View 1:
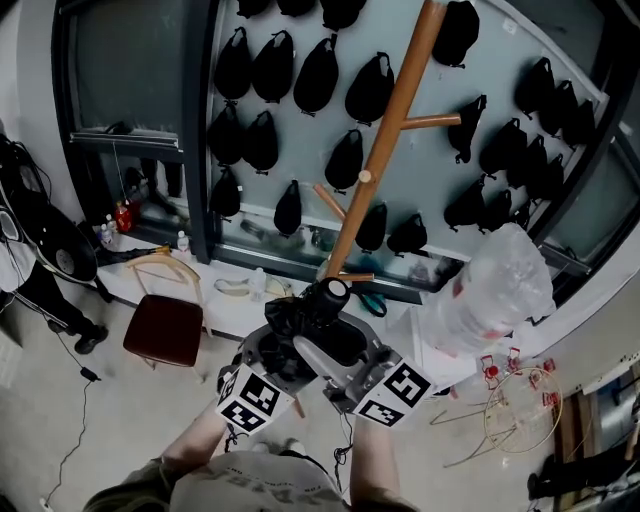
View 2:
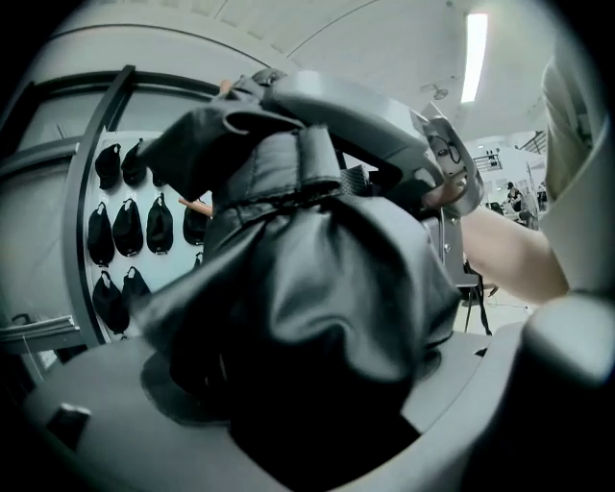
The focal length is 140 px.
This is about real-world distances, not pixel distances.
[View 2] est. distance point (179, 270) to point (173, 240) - 5.9 inches
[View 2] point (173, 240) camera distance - 22.3 inches
